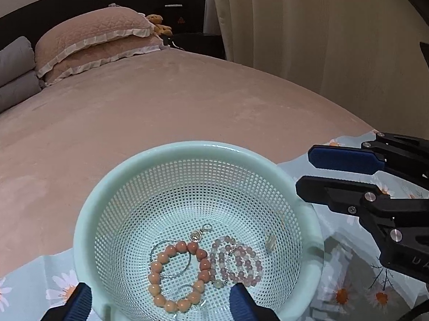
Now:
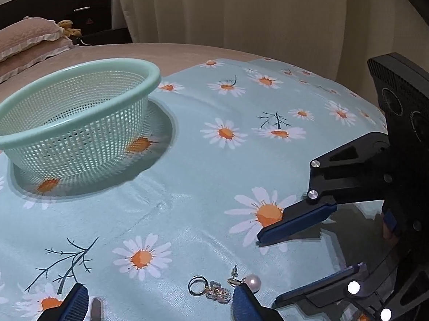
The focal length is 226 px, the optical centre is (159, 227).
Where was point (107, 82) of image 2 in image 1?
[240, 181]
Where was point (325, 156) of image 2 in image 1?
moved
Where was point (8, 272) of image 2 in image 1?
out of view
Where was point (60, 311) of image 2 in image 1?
on the gripper
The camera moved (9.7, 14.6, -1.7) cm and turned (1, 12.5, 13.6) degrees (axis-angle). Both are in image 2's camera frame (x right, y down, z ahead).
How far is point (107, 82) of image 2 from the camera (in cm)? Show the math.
Match in image 1: (240, 181)
Lens distortion: too large to triangulate
Estimated depth ≈ 26.4 cm
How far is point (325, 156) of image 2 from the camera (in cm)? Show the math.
Match in image 1: it moved, so can't triangulate
Estimated depth ≈ 12.7 cm
